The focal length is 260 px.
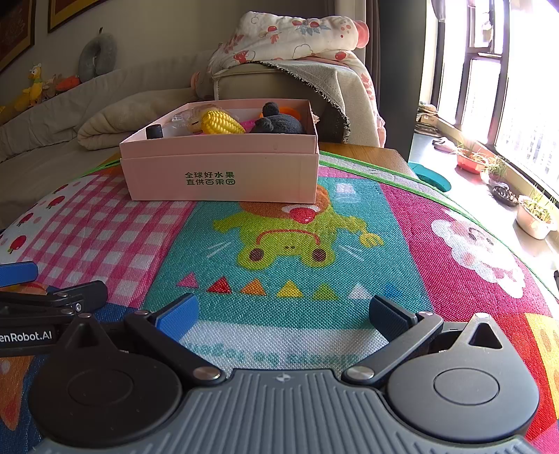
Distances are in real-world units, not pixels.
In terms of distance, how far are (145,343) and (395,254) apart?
17.9cm

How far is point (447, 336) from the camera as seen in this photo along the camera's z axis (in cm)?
7.5

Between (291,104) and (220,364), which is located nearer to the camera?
(220,364)

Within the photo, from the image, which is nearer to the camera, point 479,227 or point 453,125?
point 479,227

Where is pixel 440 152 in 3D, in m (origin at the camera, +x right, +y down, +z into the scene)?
(1.497, -0.791, 2.085)

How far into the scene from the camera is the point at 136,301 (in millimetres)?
152

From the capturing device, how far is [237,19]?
88.3 cm

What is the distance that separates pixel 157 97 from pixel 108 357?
765 millimetres

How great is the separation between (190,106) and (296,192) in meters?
0.251

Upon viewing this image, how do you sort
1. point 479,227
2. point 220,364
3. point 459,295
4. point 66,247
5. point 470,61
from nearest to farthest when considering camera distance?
1. point 220,364
2. point 459,295
3. point 66,247
4. point 479,227
5. point 470,61

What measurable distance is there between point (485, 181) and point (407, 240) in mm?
2116

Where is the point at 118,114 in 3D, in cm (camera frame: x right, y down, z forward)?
(-47.7, -34.8, 58.1)

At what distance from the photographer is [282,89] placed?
0.371 m

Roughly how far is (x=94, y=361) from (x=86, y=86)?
1.471 metres

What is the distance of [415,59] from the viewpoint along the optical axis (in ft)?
2.339

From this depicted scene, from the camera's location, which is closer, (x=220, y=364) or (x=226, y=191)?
(x=220, y=364)

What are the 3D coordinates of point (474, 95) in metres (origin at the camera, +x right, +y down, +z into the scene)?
(2.076, -1.515, 1.949)

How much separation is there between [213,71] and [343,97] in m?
0.276

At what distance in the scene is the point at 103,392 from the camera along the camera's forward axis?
38mm

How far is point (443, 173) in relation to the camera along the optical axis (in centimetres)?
168.7

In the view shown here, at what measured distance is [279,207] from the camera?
241mm

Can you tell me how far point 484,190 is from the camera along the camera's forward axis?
1.505 m

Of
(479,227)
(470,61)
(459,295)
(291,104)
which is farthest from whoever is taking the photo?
(470,61)
